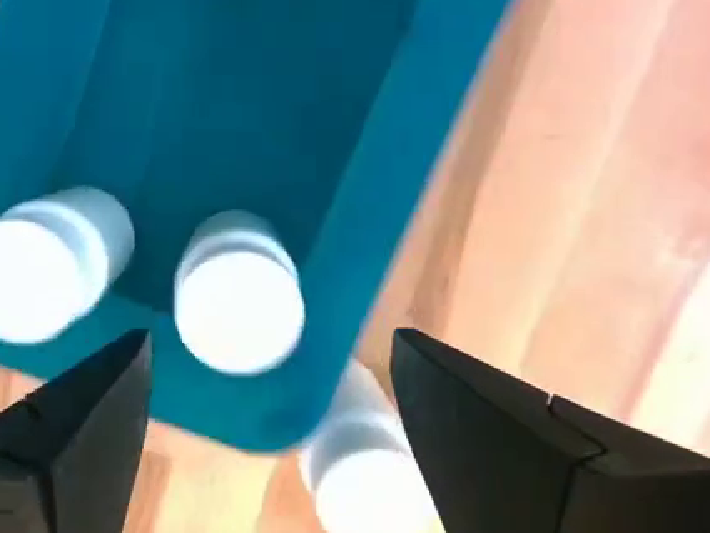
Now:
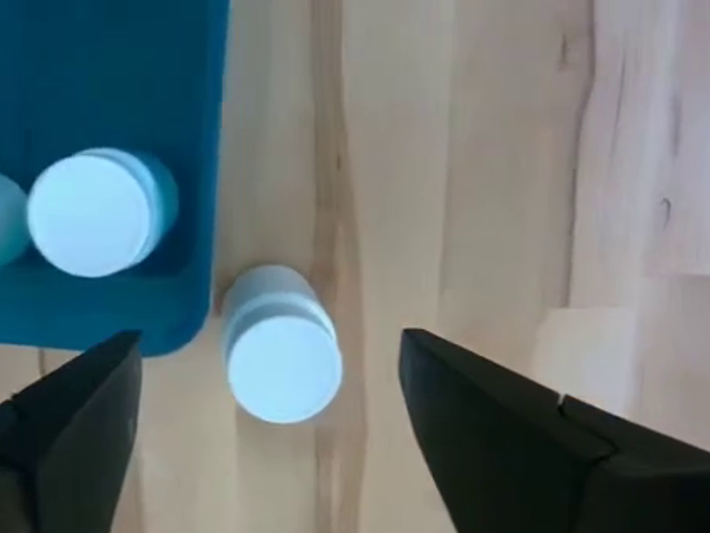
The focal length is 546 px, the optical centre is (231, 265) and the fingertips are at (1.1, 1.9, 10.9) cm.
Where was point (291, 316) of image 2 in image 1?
[385, 449]
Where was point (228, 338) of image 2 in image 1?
[314, 456]
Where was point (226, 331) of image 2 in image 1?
[314, 442]
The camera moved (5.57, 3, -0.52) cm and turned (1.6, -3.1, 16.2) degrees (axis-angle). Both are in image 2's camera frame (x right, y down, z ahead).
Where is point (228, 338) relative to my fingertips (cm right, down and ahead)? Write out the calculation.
Match in image 1: (314, 456)
Lens distortion: small
With the camera's turn undone = (314, 456) rotated by (-1.6, 3.1, -16.2) degrees = (399, 440)
Shift in x = 399 - 228 = 171 px
Pixels from centre = 399 - 231 = 168 px
Depth = (focal length * move right - pixels from centre * move ahead) / shift = (546 * 5.57 - 168 * (-0.52)) / 171 = (3041.22 - (-87.36)) / 171 = 3128.58 / 171 = 18.3 cm
Right of the camera = (x - centre x) * depth / focal length = (228 - 231) * 18.3 / 546 = -0.1 cm
Down from the camera = (y - centre y) * depth / focal length = (338 - 265) * 18.3 / 546 = 2.4 cm
Offset = (right, down, depth) - fingertips = (-0.1, 2.4, 18.3) - (1.1, 1.9, 10.9) = (-1.2, 0.5, 7.4) cm
Would closing now pinch that exact spot? no
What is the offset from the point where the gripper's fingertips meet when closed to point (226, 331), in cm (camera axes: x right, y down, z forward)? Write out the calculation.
Match in image 1: (314, 442)
Lens distortion: small
With the camera's turn undone = (314, 442) rotated by (-1.6, 3.1, -16.2) degrees = (394, 426)
Shift in x = 394 - 226 = 168 px
Pixels from centre = 394 - 231 = 163 px
Depth = (focal length * move right - pixels from centre * move ahead) / shift = (546 * 5.57 - 163 * (-0.52)) / 168 = (3041.22 - (-84.76)) / 168 = 3125.98 / 168 = 18.6 cm
Right of the camera = (x - centre x) * depth / focal length = (226 - 231) * 18.6 / 546 = -0.2 cm
Down from the camera = (y - centre y) * depth / focal length = (331 - 265) * 18.6 / 546 = 2.2 cm
Offset = (right, down, depth) - fingertips = (-0.2, 2.2, 18.6) - (1.1, 1.9, 10.9) = (-1.3, 0.3, 7.7) cm
Would closing now pinch that exact spot? no
